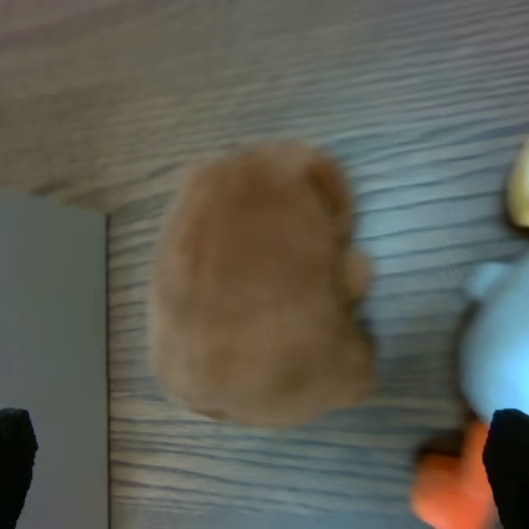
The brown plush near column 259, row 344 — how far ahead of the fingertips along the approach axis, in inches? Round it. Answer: 2
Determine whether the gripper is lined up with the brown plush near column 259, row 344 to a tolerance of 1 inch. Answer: Yes
